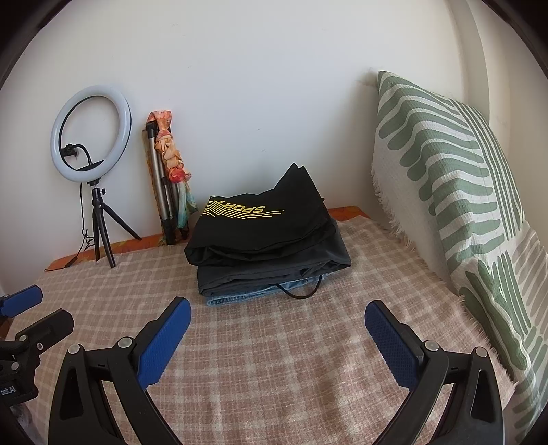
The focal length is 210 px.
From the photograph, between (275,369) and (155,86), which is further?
(155,86)

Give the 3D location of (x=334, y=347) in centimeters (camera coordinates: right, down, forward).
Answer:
(7.5, 14.4, 24.1)

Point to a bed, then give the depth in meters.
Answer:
[274,359], 0.235 meters

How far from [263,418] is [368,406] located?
119 millimetres

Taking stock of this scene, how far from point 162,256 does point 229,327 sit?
266 mm

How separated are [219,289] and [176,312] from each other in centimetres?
20.4

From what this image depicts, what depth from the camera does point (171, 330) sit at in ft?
0.261

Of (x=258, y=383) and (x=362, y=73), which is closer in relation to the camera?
(x=258, y=383)

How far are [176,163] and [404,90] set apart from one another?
557 mm

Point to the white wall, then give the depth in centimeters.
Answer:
[257,85], 39.9 centimeters

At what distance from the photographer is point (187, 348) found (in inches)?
9.77

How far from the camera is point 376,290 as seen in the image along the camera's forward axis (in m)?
0.319

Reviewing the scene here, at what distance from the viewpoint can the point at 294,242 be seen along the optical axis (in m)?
0.316

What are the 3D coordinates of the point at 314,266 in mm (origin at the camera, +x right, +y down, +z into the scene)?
(56, 43, 301)

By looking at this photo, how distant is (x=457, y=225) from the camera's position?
0.961ft

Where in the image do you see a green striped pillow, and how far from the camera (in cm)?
[445, 178], 30.9 cm

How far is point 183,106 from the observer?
1.275 feet

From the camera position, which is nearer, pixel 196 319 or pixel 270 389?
pixel 270 389

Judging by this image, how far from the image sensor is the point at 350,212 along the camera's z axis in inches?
22.85

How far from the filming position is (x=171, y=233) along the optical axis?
0.456 meters
